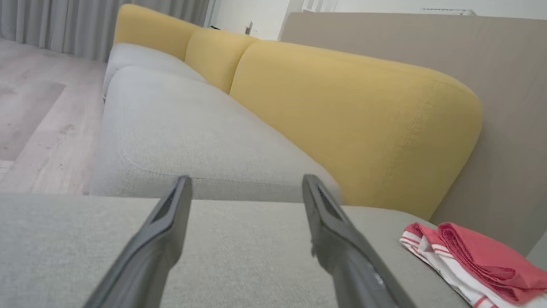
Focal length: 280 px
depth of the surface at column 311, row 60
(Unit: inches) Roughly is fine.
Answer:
41
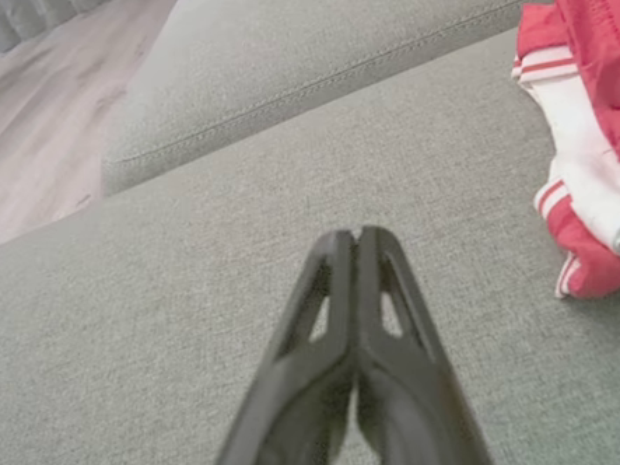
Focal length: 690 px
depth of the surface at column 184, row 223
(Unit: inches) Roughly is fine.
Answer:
14
